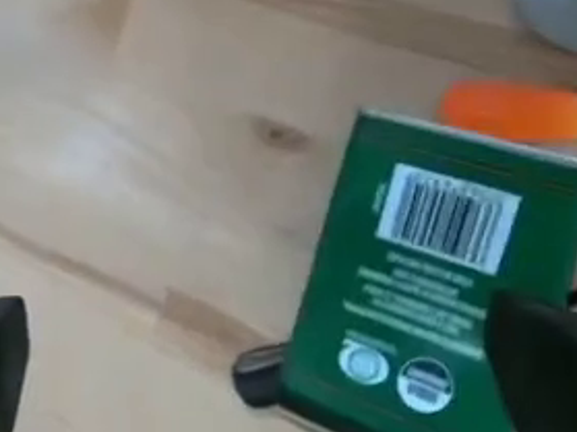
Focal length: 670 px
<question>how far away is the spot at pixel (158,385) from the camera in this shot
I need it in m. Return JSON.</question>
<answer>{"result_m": 0.234}</answer>
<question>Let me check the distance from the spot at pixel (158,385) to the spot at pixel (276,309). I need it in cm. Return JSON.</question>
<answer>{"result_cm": 5.5}</answer>
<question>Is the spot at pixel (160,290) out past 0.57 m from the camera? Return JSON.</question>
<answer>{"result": false}</answer>
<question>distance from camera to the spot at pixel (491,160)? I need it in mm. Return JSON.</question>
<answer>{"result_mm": 159}</answer>
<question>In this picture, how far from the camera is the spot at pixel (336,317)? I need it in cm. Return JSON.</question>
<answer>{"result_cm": 17.5}</answer>
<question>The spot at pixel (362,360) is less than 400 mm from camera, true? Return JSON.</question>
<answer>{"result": true}</answer>
